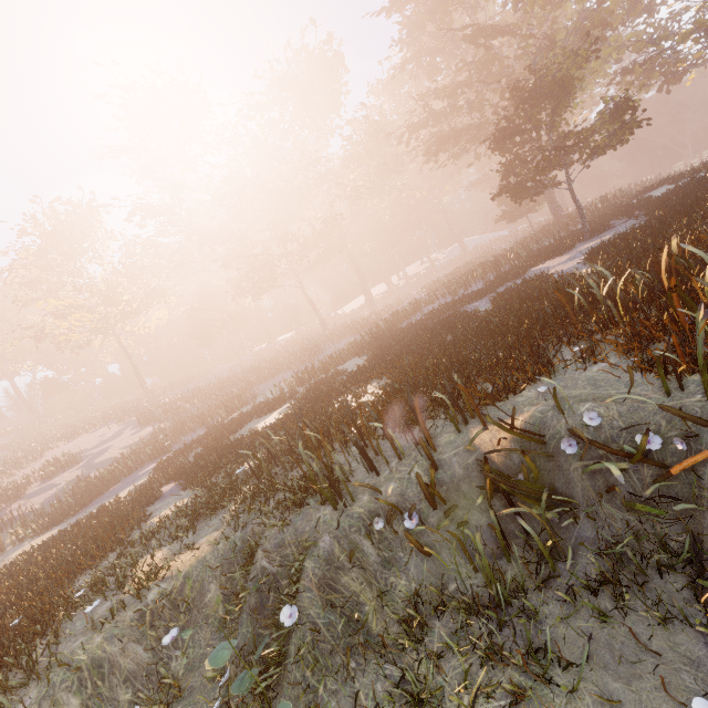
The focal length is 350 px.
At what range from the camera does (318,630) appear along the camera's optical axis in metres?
4.38

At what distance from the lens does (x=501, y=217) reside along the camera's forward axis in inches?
1538

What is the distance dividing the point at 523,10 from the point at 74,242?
160 feet

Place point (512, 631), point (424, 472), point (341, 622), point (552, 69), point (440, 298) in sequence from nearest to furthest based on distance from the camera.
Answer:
point (512, 631) → point (341, 622) → point (424, 472) → point (552, 69) → point (440, 298)

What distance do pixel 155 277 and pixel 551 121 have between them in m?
43.2

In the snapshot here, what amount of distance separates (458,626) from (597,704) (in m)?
1.27

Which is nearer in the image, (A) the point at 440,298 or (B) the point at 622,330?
(B) the point at 622,330

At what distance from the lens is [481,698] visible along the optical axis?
11.0 ft

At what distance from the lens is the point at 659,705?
275 centimetres

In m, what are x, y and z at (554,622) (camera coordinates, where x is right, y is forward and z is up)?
(1.98, 3.49, -2.65)

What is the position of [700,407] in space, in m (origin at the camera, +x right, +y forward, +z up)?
(3.83, 3.91, -0.59)

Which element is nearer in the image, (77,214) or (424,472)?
(424,472)

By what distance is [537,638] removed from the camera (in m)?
3.61

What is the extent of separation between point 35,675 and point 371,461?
19.6ft

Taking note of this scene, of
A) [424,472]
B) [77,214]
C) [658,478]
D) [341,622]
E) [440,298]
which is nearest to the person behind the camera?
[658,478]

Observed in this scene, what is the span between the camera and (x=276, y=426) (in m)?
13.5

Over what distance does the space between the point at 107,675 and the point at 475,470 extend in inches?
259

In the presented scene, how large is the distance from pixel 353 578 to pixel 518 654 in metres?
2.13

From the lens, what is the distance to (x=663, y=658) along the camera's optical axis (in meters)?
2.99

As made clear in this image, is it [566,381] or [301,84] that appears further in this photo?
[301,84]

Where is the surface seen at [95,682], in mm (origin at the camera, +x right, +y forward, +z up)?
(-3999, 5480, -5078)

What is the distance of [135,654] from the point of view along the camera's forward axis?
229 inches

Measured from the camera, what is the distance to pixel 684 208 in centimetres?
1248
